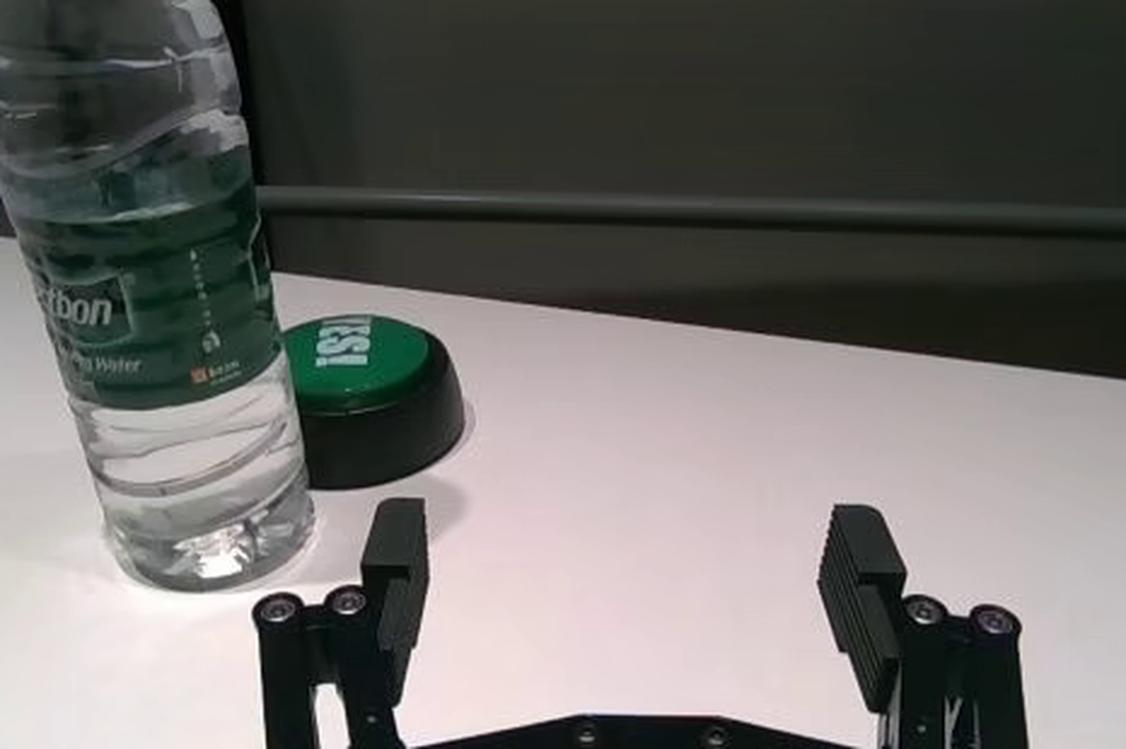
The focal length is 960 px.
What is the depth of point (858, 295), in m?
0.918
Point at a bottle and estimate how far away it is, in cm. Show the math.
Position in the image: (93, 37)
Edges: (12, 222), (249, 175)
Size in pixels = sqrt((249 - 12)**2 + (222 - 175)**2) = 242 px
Actual size ~ 5.9 cm
Depth = focal length * actual size / size in pixels = 960 * 5.9 / 242 = 23.4 cm
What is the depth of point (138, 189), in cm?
23.1
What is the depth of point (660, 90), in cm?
84.2
